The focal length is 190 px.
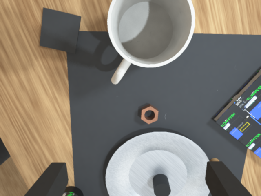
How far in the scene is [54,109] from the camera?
317 mm

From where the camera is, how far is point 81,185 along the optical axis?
1.158 feet

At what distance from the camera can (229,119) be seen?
300 millimetres

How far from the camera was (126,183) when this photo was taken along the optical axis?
0.342 meters

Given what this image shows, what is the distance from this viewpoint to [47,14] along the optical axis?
277 mm

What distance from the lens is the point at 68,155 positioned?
1.111 feet

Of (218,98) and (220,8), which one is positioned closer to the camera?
(220,8)

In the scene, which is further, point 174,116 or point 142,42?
point 174,116

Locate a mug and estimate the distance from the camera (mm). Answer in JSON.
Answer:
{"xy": [149, 31], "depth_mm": 279}

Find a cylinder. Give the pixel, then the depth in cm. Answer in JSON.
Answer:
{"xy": [161, 185], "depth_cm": 31.5}

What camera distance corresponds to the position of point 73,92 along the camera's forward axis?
0.309 metres

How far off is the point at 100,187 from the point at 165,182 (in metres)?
0.120

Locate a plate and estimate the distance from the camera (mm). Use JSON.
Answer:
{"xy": [154, 160], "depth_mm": 332}

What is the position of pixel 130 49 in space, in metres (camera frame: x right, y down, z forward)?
(0.000, -0.071, 0.286)

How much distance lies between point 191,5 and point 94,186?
12.78 inches

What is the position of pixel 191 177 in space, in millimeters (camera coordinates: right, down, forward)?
(105, 138, 336)

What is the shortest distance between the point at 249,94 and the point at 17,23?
358 millimetres

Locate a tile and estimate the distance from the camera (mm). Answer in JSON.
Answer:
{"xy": [60, 30], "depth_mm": 282}

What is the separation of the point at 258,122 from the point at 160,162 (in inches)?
6.58

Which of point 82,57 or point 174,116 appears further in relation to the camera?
point 174,116

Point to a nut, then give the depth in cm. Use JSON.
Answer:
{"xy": [149, 119], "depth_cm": 30.9}

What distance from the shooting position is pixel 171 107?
31.2 centimetres
